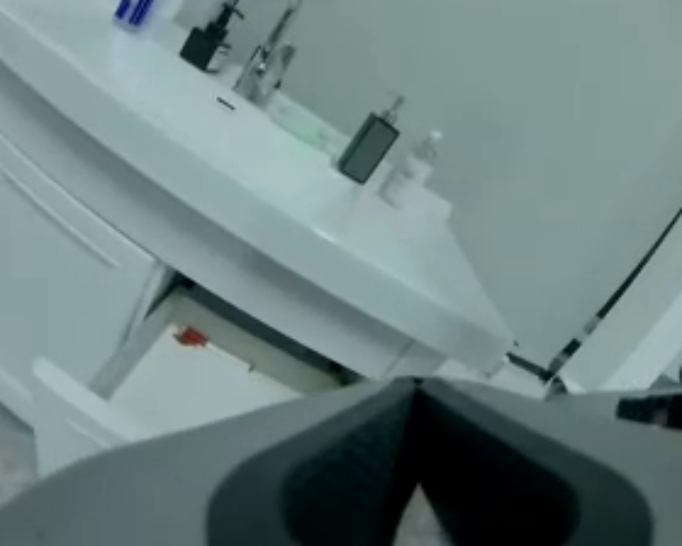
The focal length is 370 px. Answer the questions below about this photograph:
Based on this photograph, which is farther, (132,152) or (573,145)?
(573,145)

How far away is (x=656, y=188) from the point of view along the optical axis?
0.925 meters

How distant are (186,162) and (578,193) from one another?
43.08 inches

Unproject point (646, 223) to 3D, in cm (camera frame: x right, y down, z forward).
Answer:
(103.9, -13.5, 98.1)

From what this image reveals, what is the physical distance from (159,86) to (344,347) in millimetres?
425

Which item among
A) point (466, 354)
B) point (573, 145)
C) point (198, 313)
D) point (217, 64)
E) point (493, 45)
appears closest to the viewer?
point (466, 354)

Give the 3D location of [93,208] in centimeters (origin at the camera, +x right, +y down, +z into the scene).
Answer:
(-28.5, -6.3, 39.5)

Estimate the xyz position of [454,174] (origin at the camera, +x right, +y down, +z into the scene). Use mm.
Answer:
(318, -278, 981)

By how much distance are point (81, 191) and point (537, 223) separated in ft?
3.627

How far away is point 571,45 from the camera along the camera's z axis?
770mm

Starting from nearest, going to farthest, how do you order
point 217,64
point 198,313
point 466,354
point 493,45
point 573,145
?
point 466,354 → point 198,313 → point 217,64 → point 493,45 → point 573,145

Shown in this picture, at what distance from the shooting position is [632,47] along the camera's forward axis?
2.419ft

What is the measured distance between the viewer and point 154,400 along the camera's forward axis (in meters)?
0.495

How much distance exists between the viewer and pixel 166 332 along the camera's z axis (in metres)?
0.502

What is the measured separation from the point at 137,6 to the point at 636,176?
1.448 meters

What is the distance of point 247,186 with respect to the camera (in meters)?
0.326

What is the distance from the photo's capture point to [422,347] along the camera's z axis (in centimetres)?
41.7

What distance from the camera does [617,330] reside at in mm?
1062

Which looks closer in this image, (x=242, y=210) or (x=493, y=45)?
(x=242, y=210)

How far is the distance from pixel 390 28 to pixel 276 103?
1.334 ft

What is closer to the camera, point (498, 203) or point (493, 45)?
point (493, 45)

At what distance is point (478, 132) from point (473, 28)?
11.62 inches

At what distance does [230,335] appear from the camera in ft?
1.701
